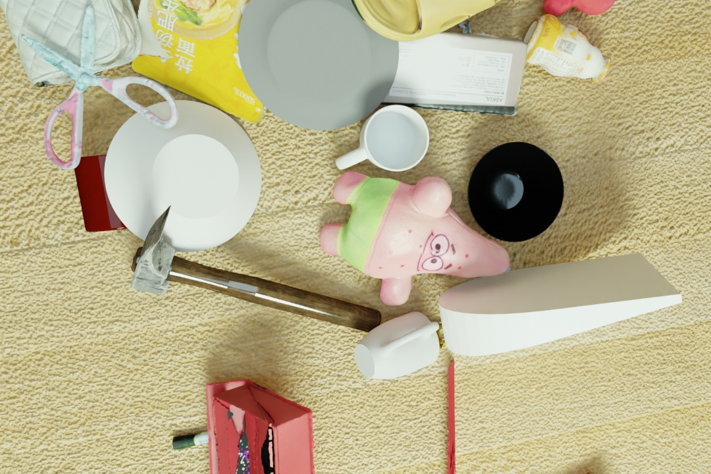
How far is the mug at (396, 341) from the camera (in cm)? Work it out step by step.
Edge pixels: (354, 359), (439, 327)
True size parallel to the image plane ≈ 11.1 cm
Apparent size = √((439 − 354)² + (359 − 327)²) = 91 px
Focal length ≈ 600 px
Distance = focal length × true size / apparent size = 600 × 11.1 / 91 = 73.2 cm
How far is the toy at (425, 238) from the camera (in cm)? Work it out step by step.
Edge pixels: (321, 248), (504, 248)
True size parallel to the image plane ≈ 22.2 cm
Apparent size = 504 − 321 = 183 px
Distance = focal length × true size / apparent size = 600 × 22.2 / 183 = 72.8 cm
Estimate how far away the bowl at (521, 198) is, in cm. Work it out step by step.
Edge pixels: (515, 142), (515, 242)
True size parallel to the image plane ≈ 12.8 cm
Apparent size = 242 − 142 = 100 px
Distance = focal length × true size / apparent size = 600 × 12.8 / 100 = 76.8 cm
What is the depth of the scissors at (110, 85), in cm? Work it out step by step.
Edge pixels: (22, 33), (77, 166)
True size parallel to the image plane ≈ 14.9 cm
Apparent size = √((77 − 22)² + (166 − 33)²) = 144 px
Distance = focal length × true size / apparent size = 600 × 14.9 / 144 = 62.1 cm
